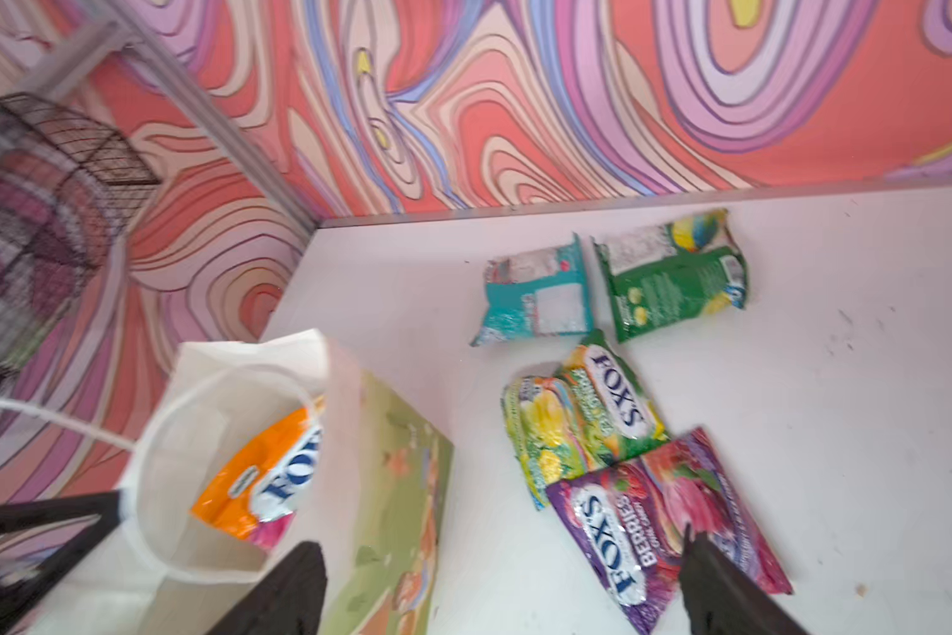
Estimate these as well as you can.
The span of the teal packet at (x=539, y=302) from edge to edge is 0.123 m.
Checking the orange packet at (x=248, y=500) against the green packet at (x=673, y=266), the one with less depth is the orange packet.
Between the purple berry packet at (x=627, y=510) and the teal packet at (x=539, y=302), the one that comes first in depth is the purple berry packet.
